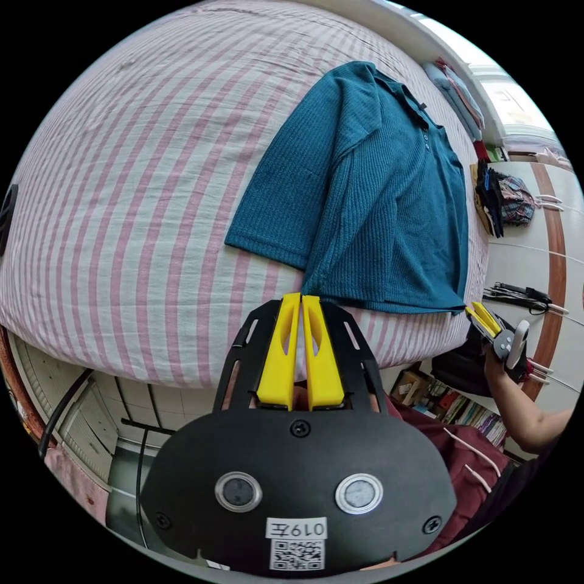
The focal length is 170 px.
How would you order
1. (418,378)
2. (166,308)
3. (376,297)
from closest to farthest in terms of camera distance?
(166,308) < (376,297) < (418,378)

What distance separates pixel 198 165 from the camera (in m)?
0.174

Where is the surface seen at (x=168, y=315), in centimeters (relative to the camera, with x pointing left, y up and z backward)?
(16.6, -2.4, -19.1)

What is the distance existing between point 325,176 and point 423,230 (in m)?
0.310

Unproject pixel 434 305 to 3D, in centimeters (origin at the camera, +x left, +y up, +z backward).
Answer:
(-42.2, -2.4, -41.5)

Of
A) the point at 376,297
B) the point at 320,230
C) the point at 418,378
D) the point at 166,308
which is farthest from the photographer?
the point at 418,378

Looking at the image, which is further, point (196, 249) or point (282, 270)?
point (282, 270)

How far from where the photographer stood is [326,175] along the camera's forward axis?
238mm

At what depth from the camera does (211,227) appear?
0.658 ft

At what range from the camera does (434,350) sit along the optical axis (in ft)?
1.699

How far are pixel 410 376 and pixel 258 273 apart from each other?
2574mm

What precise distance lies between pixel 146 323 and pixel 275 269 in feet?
0.654

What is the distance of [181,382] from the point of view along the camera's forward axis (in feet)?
0.730

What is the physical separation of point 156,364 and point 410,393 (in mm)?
2686

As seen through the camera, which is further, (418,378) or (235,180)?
(418,378)

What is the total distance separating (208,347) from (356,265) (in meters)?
0.269

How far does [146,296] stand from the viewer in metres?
0.175

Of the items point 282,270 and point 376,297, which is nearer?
point 282,270

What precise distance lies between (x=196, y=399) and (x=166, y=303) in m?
1.176

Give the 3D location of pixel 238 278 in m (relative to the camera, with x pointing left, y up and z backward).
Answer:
(0.074, 0.026, -0.224)

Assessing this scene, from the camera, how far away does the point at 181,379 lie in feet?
0.715

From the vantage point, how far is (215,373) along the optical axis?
0.234m

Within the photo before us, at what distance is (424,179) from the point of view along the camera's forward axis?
0.329 m
